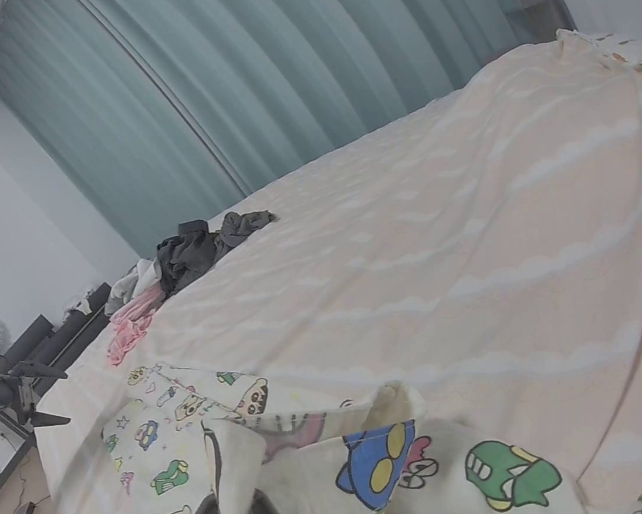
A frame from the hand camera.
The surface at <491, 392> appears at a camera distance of one hundred seventy-one millimetres.
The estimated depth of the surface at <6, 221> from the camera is one thousand eight hundred three millimetres.
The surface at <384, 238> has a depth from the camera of four hundred one millimetres.
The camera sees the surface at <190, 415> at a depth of two hundred sixty-six millimetres.
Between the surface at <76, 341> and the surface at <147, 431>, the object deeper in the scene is the surface at <76, 341>.
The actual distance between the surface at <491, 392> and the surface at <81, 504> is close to four hundred eighty-six millimetres.
